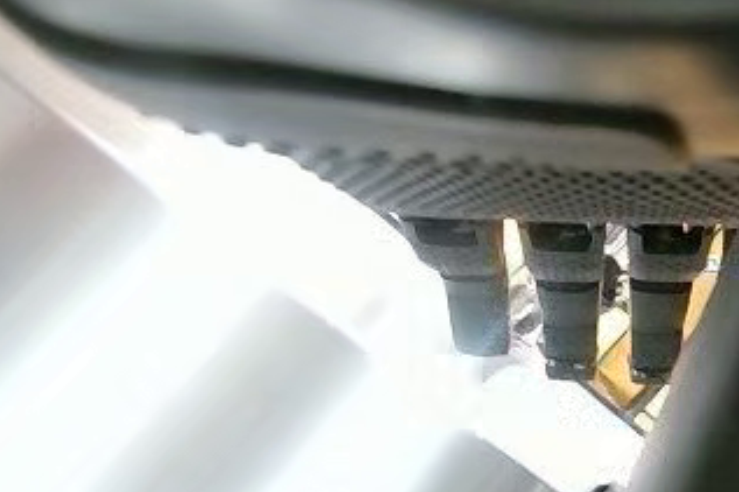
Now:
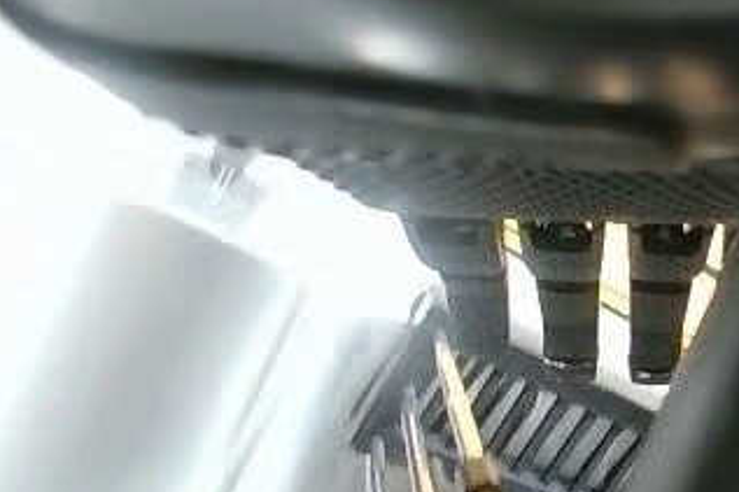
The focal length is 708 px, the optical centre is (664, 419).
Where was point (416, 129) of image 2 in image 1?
on the gripper
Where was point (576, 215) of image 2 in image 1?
on the gripper
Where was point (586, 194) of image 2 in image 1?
on the gripper
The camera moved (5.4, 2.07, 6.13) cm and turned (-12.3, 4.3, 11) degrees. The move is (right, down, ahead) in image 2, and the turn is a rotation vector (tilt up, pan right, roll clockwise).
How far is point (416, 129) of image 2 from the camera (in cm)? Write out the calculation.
In image 1: it moves with the camera, so can't triangulate
Depth ≈ 6.0 cm
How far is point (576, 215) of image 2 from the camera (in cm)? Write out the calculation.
In image 1: it moves with the camera, so can't triangulate
Depth ≈ 8.3 cm
